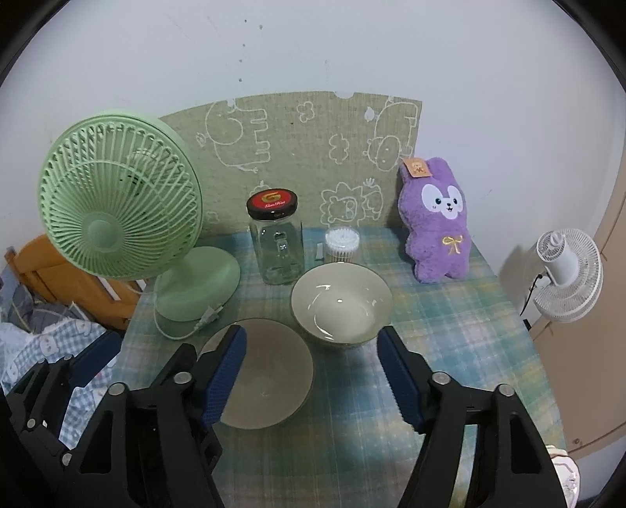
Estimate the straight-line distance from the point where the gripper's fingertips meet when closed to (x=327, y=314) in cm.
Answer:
18.4

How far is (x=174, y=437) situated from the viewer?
1.81 inches

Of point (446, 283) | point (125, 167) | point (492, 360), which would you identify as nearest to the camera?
point (125, 167)

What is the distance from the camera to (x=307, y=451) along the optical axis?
209 mm

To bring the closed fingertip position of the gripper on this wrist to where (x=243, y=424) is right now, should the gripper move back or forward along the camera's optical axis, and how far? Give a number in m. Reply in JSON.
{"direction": "forward", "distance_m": 0.048}

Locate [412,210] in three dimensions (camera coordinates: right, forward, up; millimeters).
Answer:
(167, 364, 94)

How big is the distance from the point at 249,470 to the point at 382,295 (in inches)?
10.49

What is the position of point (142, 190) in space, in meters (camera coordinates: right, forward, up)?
(-0.146, 0.164, 0.067)

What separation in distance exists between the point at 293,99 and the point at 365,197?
0.23m

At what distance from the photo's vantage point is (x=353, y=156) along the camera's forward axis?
1.260ft

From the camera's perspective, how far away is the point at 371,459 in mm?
197

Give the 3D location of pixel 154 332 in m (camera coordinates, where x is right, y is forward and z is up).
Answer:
(-0.254, 0.321, -0.105)

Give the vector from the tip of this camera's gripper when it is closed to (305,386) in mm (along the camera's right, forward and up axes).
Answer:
(-7, 79, -76)

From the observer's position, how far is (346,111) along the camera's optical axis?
328 millimetres

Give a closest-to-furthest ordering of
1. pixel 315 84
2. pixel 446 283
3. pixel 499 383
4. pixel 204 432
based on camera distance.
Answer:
pixel 204 432 → pixel 499 383 → pixel 315 84 → pixel 446 283

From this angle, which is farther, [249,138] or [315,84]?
[249,138]

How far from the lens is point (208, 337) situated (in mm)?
320

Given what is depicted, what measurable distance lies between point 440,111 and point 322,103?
21.4 centimetres

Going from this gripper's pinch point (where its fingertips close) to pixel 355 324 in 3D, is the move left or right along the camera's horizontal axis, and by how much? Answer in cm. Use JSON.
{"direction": "right", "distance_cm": 5.6}

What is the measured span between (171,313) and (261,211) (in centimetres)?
22.2

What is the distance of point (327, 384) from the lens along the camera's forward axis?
27.0cm

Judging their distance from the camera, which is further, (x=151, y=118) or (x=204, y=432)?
(x=151, y=118)

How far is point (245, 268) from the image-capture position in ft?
1.38

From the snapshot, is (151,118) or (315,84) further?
(315,84)

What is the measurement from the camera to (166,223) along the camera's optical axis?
200mm

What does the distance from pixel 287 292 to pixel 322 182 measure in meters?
0.21

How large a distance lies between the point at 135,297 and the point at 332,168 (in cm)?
62.3
